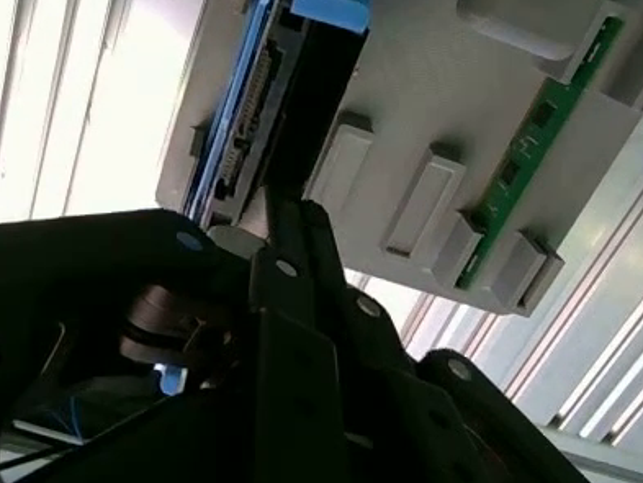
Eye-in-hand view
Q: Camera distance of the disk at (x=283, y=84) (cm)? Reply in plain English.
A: The range from the camera to the disk at (x=283, y=84) is 15.4 centimeters.
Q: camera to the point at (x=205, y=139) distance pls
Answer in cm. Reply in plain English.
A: Along the camera's viewing axis, the point at (x=205, y=139) is 30.4 centimeters out.
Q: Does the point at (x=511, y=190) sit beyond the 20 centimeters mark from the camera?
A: yes
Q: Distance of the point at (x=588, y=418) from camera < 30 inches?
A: yes
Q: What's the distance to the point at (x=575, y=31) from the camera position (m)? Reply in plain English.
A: The z-distance from the camera to the point at (x=575, y=31) is 0.164 meters.
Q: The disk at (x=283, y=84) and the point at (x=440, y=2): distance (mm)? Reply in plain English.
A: The disk at (x=283, y=84) and the point at (x=440, y=2) are 165 millimeters apart.
